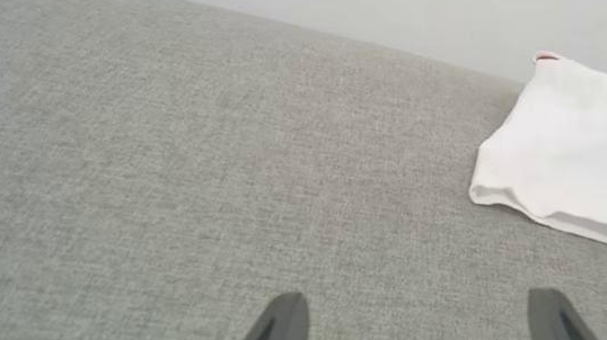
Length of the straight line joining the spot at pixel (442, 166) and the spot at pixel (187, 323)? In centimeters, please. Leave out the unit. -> 11.5
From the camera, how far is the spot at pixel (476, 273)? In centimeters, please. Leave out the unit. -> 16.9
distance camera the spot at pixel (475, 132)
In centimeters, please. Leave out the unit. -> 24.2
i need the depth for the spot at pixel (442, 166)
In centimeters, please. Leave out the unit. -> 21.6
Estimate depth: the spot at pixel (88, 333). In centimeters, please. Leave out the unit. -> 14.4
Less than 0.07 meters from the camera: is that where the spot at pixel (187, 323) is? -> No.
